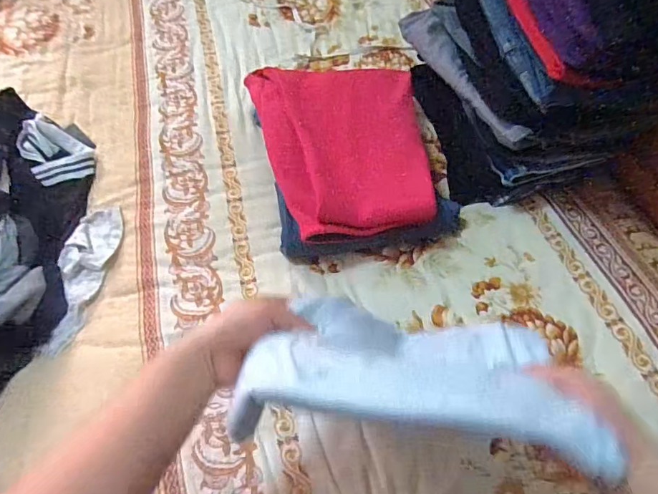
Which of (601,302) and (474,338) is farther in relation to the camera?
(601,302)

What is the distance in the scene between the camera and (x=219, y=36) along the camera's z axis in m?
0.952

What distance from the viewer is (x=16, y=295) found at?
2.015 ft

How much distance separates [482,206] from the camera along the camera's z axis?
2.382 ft

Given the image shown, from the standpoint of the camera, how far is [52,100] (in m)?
0.876

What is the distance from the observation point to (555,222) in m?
0.706

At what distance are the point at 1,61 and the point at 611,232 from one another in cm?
119.1

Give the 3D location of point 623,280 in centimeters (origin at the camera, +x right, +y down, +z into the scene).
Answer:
(41.8, 4.7, 64.0)

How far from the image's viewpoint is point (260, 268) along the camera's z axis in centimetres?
68.6

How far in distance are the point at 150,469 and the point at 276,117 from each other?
520mm

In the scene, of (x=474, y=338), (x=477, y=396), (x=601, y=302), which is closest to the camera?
(x=477, y=396)

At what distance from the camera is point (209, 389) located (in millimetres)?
371

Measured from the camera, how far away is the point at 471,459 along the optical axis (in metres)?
0.543

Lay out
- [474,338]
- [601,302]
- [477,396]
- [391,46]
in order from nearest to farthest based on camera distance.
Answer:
1. [477,396]
2. [474,338]
3. [601,302]
4. [391,46]

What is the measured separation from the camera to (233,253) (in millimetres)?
697

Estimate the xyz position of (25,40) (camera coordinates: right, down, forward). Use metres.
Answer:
(-0.647, -0.442, 0.965)

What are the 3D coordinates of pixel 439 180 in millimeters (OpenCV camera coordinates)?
(190, -114, 774)

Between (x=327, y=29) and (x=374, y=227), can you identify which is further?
(x=327, y=29)

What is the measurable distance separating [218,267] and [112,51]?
1.944 ft

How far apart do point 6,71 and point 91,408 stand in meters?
0.746

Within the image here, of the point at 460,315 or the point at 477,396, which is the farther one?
the point at 460,315

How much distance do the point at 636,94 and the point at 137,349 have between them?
0.734 m

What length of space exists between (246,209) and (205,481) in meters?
0.391
